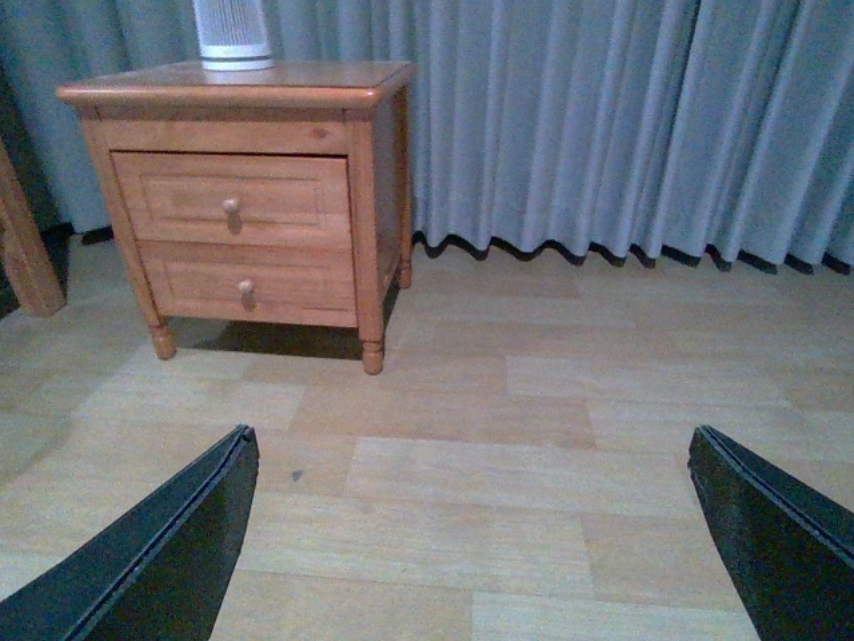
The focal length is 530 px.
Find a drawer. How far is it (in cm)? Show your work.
Location: (230, 199)
Endpoints: (124, 196), (347, 203)
Span in pixels = √((347 - 124)² + (203 - 196)²) = 223 px
Real span ≈ 35.6 cm
Distance = focal length × real span / span in pixels = 530 × 35.6 / 223 = 84.6 cm
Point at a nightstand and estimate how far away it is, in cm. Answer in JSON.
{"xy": [256, 186], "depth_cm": 80.3}
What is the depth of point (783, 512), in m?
0.078
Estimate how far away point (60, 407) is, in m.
0.913
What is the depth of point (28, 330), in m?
1.115
